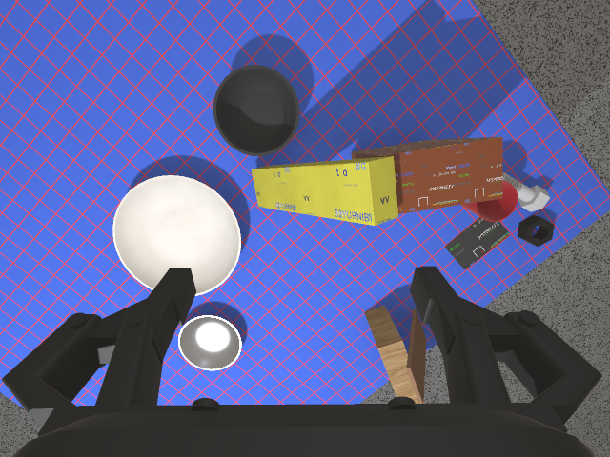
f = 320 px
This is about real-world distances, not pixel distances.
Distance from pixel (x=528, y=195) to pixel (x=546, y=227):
0.06 m
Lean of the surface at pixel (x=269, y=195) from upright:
33°
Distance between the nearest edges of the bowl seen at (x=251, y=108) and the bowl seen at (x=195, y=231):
0.07 m
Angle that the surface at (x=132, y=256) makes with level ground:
50°
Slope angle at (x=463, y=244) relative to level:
0°
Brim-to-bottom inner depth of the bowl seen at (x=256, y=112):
0.05 m
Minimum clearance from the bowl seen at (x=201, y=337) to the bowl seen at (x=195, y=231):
0.04 m
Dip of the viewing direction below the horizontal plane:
75°
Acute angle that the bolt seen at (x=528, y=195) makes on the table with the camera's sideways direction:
28°
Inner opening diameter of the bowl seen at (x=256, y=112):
0.10 m
